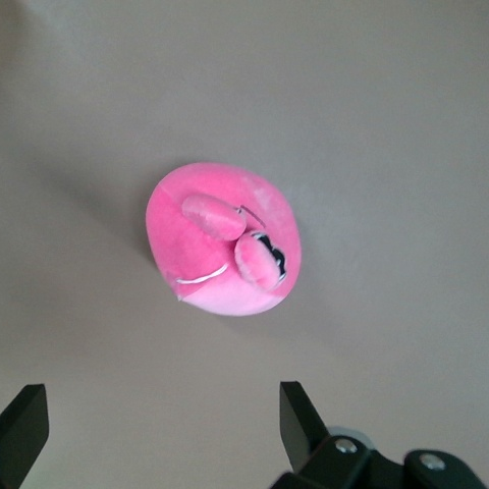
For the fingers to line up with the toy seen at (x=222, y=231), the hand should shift 4.2 cm to the right.
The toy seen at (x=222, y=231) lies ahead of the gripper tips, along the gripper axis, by 19.5 cm.
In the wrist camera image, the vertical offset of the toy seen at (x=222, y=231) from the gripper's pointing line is 5.0 cm up.
